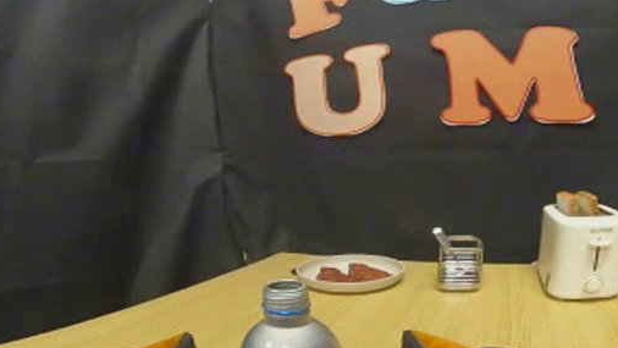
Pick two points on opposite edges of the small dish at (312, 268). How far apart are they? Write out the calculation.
Real span ≈ 23.0 cm
Edge pixels: (294, 273), (402, 273)
Span in pixels = 402 - 294 = 108 px
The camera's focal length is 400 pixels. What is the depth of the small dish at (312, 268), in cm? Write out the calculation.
Distance from the camera = focal length · real span / span in pixels = 400 · 23.0 / 108 = 85.2 cm
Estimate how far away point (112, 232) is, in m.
1.28
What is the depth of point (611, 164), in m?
0.73
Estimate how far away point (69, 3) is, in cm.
104.2
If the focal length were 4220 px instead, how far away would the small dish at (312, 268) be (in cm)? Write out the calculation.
Distance from the camera = focal length · real span / span in pixels = 4220 · 23.0 / 108 = 898.7 cm
